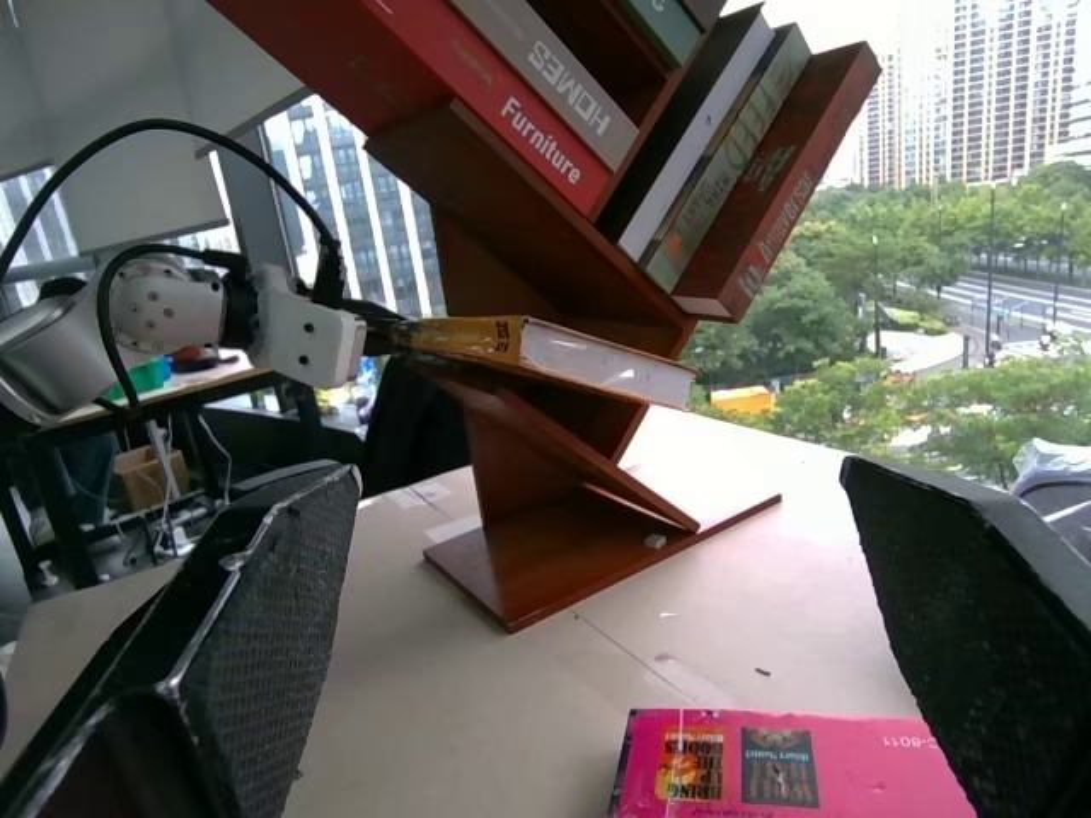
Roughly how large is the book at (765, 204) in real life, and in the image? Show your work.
Physical span ≈ 22.0 cm
Endpoints: (701, 314), (860, 43)
Apparent span = √((860 - 701)² + (314 - 43)²) = 314 px
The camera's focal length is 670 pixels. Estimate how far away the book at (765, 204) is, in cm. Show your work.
Depth = focal length × physical span / apparent span = 670 × 22.0 / 314 = 46.9 cm
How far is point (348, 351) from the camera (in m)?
0.389
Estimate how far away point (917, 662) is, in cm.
8.1
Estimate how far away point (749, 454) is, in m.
0.677
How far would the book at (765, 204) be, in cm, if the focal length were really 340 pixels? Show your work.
Depth = focal length × physical span / apparent span = 340 × 22.0 / 314 = 23.8 cm
